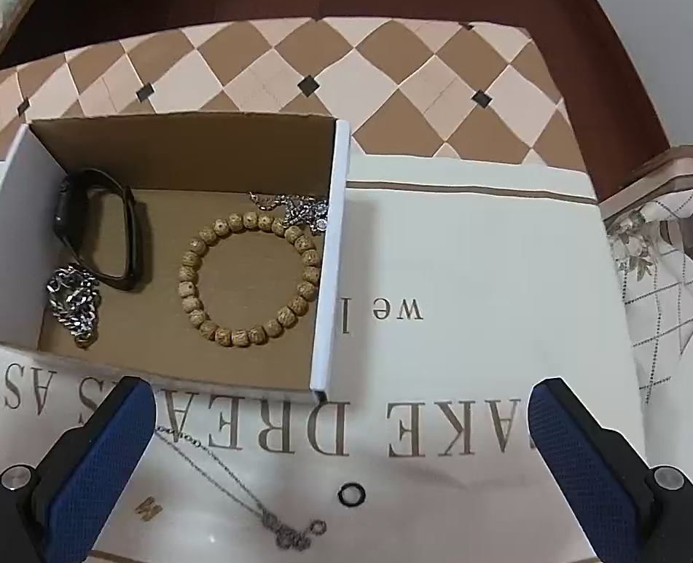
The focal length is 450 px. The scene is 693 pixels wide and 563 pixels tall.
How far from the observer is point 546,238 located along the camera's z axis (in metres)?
0.255

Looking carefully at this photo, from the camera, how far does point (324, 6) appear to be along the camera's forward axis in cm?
92.8

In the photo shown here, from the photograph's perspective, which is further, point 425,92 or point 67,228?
point 425,92

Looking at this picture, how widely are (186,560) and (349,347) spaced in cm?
14.6

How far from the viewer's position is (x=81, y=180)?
0.232 meters

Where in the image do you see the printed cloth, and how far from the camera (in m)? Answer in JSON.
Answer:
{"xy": [452, 377], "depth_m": 0.227}

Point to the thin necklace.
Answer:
[235, 490]

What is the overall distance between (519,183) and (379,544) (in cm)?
22.6

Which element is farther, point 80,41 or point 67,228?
point 80,41

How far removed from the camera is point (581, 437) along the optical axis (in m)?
0.082

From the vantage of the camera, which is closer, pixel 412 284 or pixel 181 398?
pixel 181 398

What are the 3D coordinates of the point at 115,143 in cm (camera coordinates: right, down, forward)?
(-12.5, -7.3, 21.3)

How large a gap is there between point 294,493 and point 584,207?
245mm

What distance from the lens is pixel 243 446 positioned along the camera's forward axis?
0.213 m

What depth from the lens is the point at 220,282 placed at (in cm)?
23.9

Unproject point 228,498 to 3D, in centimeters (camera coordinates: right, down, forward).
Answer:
(-5.9, 11.1, 20.4)

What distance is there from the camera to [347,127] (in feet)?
0.627

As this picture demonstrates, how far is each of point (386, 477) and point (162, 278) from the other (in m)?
0.160

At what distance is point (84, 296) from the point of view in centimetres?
22.9
